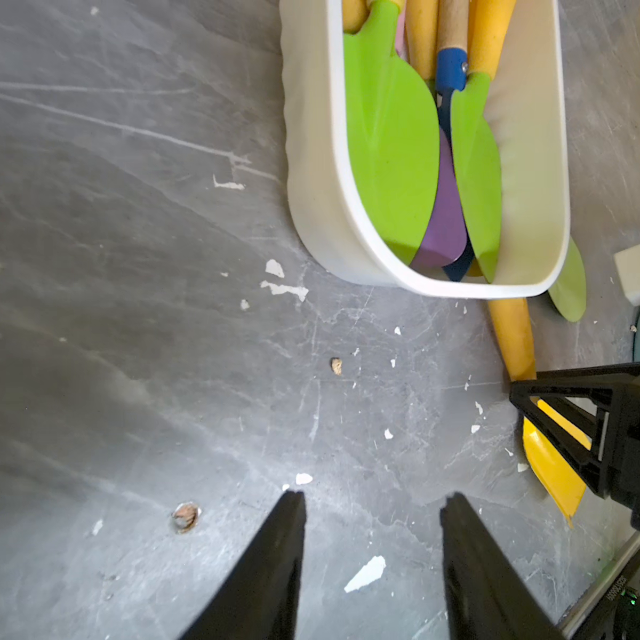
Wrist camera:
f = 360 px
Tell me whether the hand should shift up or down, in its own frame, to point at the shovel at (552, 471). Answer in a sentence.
It's down in the gripper's frame.

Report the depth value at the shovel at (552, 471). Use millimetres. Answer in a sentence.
The depth is 287 mm.

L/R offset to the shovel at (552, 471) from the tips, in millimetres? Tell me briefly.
Something like 152 mm to the right.

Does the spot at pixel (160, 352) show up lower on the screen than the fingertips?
No.

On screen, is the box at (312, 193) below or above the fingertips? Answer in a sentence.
The box at (312, 193) appears above the fingertips in the photo.

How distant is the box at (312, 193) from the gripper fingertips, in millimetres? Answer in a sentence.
I'd put it at 103 mm.

